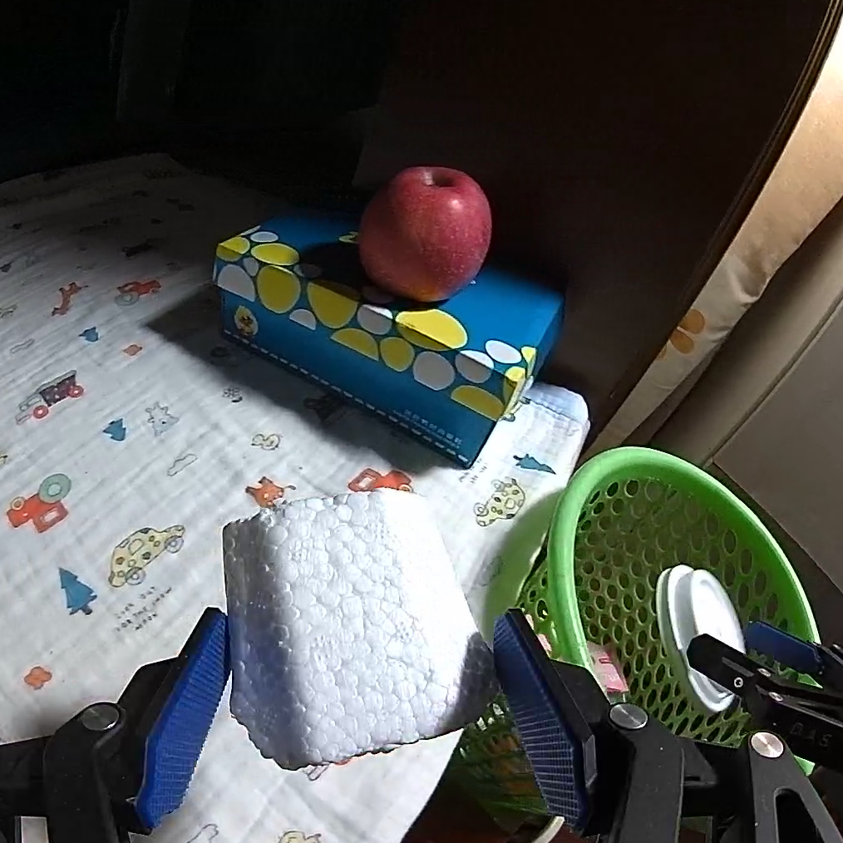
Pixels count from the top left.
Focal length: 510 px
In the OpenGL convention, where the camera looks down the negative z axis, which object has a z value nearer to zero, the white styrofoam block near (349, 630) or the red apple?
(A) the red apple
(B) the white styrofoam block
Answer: B
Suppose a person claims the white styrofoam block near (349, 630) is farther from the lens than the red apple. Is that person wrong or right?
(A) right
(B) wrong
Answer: B
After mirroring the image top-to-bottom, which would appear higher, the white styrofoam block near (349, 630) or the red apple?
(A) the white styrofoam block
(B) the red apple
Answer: A
